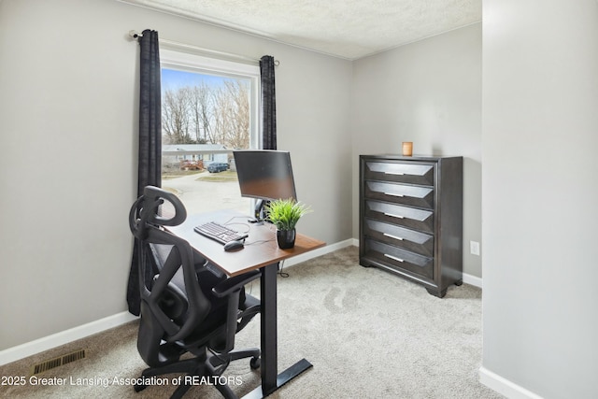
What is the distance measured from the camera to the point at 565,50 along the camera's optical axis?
1368 mm

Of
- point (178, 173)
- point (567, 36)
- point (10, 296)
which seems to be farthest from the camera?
point (178, 173)

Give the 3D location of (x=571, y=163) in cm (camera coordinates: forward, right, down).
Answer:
(138, 121, -16)

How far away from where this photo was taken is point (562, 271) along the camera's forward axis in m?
1.43

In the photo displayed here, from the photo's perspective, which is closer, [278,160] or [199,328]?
[199,328]

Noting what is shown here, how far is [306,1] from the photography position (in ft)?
7.71

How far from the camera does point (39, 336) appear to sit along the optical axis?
83.3 inches

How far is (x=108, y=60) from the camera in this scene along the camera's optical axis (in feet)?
7.40

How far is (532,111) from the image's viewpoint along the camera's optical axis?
1485mm

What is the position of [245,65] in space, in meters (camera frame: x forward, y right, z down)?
(3.00, -0.52, -1.29)

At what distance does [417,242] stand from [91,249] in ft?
8.89

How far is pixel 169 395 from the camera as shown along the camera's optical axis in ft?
5.64

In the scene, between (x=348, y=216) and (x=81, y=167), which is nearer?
(x=81, y=167)

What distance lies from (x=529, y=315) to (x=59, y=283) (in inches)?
114

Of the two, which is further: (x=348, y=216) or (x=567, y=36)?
(x=348, y=216)

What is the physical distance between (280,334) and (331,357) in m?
0.43

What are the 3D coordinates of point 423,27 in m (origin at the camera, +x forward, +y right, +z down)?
(2.91, 1.17, -1.61)

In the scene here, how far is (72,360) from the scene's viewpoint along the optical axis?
2027mm

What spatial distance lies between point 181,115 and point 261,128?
0.76m

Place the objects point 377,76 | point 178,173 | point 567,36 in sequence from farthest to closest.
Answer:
1. point 377,76
2. point 178,173
3. point 567,36

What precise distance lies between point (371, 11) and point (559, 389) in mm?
2728

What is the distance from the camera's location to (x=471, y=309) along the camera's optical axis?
8.41ft

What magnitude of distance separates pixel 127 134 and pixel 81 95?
37 cm
